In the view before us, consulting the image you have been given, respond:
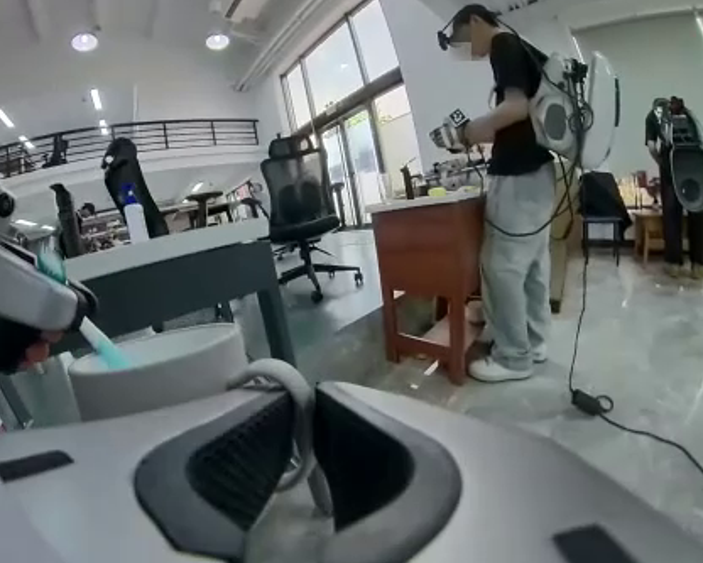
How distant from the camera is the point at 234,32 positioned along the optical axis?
3527 mm

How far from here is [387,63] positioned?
330.1 centimetres

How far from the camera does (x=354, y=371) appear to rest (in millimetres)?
1123

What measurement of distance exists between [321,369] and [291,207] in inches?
45.95

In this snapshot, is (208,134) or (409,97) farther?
(208,134)

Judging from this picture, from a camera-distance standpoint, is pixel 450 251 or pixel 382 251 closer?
pixel 450 251

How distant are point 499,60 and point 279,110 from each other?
579.2 cm

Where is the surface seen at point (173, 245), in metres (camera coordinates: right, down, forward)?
(-0.234, -0.045, 0.284)

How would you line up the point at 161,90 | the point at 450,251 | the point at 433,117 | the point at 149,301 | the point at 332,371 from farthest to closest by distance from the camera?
1. the point at 161,90
2. the point at 433,117
3. the point at 332,371
4. the point at 450,251
5. the point at 149,301

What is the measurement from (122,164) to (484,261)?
177.7 cm

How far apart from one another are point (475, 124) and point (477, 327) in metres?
0.885

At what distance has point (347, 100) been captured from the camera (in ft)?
13.266

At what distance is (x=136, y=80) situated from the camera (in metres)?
3.465

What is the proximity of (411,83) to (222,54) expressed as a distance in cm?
508.0

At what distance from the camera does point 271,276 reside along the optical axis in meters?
0.394

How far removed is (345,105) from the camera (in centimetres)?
411.5

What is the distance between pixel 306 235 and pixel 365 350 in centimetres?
67.7

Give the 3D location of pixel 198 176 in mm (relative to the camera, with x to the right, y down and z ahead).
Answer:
(-3825, -2652, 5378)

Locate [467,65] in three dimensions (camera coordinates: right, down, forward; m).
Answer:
(1.536, -2.590, 2.441)

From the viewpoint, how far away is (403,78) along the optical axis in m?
3.196

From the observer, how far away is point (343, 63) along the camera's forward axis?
382.7 centimetres

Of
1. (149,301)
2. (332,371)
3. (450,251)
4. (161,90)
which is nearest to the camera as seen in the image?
(149,301)
